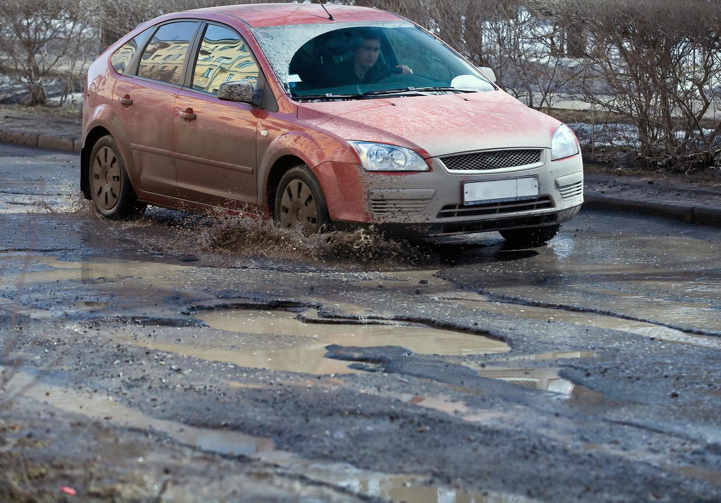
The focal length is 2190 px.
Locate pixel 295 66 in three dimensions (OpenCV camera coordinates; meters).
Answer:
(-0.44, -1.26, 14.85)

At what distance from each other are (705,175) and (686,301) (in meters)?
9.05

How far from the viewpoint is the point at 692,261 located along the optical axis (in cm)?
1411

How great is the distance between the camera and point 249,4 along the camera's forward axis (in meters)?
16.9

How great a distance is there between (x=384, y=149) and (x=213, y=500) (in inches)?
282

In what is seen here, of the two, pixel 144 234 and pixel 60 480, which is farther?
pixel 144 234

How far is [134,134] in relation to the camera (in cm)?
1658

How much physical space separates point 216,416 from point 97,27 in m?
26.0

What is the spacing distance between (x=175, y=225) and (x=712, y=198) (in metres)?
4.43

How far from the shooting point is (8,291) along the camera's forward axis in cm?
1202

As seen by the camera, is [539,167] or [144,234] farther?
[144,234]

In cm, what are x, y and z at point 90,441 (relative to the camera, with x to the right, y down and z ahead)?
(-88, 62, 712)

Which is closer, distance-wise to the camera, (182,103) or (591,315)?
(591,315)

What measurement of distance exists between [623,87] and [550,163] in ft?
23.7

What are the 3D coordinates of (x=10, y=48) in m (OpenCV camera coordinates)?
(-5.39, -3.13, 33.72)

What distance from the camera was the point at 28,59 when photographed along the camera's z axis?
113 feet

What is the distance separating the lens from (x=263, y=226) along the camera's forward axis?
47.4ft

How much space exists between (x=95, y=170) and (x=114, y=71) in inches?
33.7

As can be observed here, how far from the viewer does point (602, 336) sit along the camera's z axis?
32.9ft

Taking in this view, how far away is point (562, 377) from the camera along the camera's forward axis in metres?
8.73

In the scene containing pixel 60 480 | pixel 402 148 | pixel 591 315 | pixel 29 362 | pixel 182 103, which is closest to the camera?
pixel 60 480

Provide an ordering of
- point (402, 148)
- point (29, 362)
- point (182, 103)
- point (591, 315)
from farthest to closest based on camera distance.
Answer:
point (182, 103) → point (402, 148) → point (591, 315) → point (29, 362)

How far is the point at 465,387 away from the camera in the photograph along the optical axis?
27.7 ft
